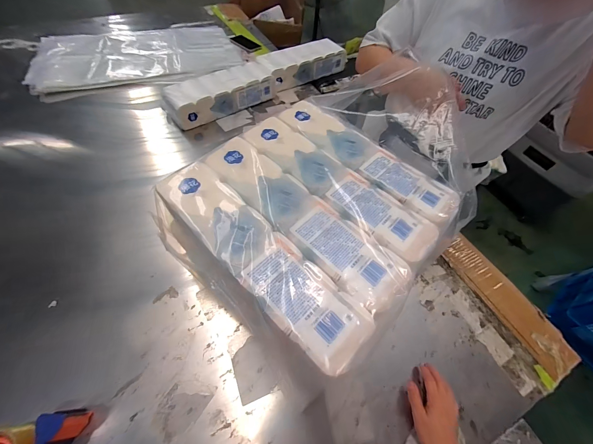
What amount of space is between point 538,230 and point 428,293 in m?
1.707

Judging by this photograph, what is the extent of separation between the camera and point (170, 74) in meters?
0.998

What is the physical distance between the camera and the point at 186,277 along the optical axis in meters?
0.586

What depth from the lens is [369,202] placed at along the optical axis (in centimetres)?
41.2

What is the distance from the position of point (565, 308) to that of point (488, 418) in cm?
133.3

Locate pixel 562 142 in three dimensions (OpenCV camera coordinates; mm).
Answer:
(553, -165, 517)

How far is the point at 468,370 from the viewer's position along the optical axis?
0.519 m

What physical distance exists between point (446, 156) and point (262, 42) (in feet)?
3.666

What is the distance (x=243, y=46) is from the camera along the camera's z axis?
1.152 meters

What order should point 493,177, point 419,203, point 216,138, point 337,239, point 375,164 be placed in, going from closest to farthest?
point 337,239 → point 419,203 → point 375,164 → point 216,138 → point 493,177

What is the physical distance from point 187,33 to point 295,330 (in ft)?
4.757

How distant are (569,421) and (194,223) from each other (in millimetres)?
1879

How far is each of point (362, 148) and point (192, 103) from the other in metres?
0.608

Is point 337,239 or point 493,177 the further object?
point 493,177

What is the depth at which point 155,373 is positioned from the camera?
478 millimetres

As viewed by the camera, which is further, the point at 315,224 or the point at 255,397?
the point at 255,397

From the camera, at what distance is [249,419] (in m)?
0.447

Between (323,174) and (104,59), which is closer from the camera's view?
(323,174)

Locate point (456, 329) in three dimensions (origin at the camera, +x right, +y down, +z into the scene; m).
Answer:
(0.360, 0.243, 0.562)

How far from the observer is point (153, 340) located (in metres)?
0.507

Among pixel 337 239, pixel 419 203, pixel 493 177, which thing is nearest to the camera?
pixel 337 239

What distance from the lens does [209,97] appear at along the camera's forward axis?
821mm

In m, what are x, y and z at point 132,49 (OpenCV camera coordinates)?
(-0.688, -0.725, 1.049)
